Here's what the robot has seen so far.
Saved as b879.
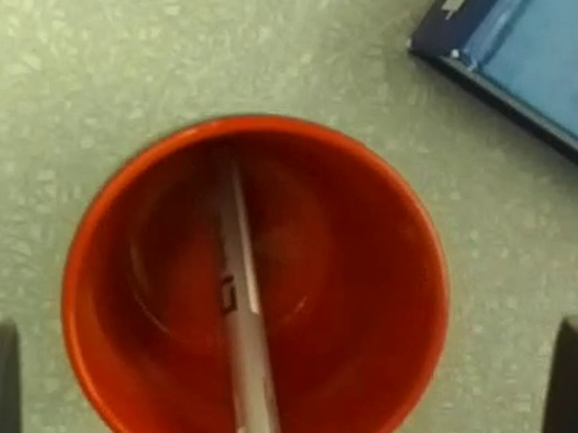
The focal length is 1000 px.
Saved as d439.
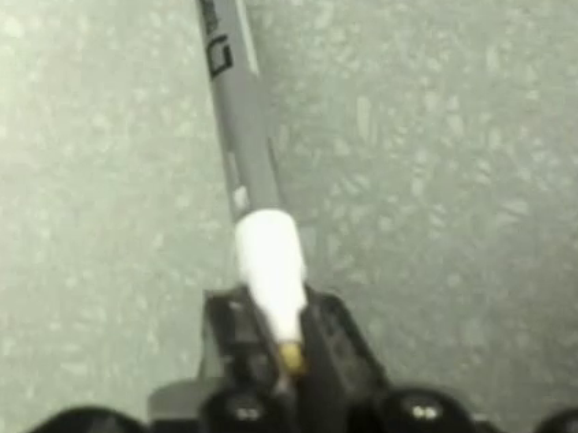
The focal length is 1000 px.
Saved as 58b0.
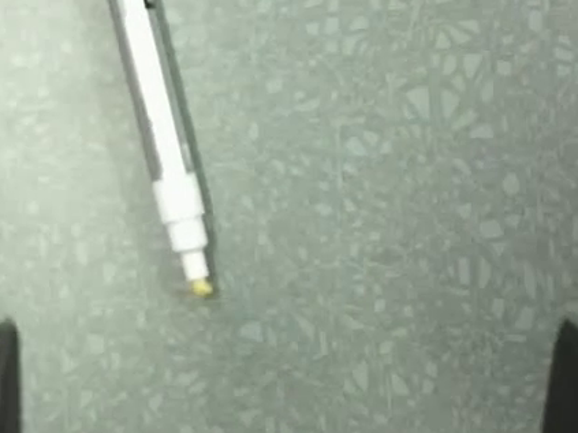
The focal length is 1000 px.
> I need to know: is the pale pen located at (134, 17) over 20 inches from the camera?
no
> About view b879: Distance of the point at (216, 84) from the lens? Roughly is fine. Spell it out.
twelve inches
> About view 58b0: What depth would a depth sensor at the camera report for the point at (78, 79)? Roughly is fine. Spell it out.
ten inches
